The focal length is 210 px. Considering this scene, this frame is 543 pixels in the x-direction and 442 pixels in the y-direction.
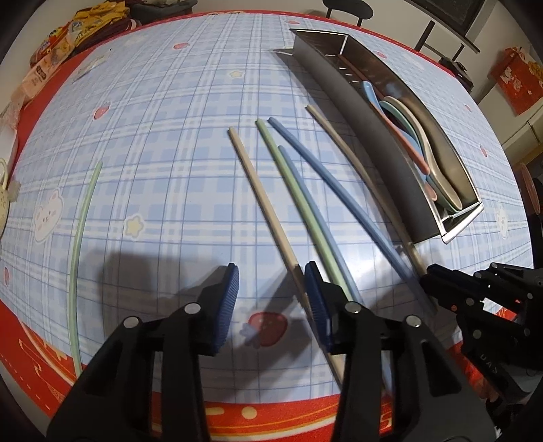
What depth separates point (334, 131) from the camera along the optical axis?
17.4cm

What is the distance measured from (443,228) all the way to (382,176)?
0.237 feet

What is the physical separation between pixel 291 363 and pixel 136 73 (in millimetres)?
367

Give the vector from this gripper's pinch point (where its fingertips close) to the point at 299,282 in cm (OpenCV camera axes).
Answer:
(1.9, 0.7, 0.0)

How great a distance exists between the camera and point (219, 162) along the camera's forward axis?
154 mm

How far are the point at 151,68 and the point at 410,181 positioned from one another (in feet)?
1.074

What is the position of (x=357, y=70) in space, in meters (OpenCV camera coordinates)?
(0.118, -0.202, 0.216)

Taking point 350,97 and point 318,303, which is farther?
point 350,97

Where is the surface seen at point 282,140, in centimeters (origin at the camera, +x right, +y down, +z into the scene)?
(0.9, -6.5, 16.6)

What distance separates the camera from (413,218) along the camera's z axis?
0.137 meters

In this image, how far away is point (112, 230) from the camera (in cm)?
12.8

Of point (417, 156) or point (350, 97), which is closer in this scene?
point (417, 156)

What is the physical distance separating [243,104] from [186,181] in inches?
3.67

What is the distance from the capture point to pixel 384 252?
0.466 ft

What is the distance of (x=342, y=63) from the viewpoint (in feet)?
0.740

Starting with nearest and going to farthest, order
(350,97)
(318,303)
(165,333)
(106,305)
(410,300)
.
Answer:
(165,333) < (318,303) < (106,305) < (410,300) < (350,97)

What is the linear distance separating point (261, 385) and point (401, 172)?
0.181 m

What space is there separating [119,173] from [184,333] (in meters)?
0.153

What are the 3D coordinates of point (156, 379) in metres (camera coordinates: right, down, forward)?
(-0.081, 0.114, 0.097)

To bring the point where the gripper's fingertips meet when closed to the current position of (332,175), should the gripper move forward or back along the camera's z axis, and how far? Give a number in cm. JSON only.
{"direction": "forward", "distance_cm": 2.7}

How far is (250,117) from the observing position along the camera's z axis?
17.2 cm

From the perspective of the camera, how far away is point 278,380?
108 millimetres

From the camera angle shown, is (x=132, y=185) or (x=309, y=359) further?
(x=132, y=185)

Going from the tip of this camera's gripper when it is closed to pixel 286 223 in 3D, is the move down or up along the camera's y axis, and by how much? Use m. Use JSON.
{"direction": "up", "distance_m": 0.031}

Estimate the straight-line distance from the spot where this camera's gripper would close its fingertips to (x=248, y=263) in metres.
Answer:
0.016

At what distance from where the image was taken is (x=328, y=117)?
0.181 metres

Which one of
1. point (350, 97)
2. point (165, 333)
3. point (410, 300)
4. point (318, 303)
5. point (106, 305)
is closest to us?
point (165, 333)
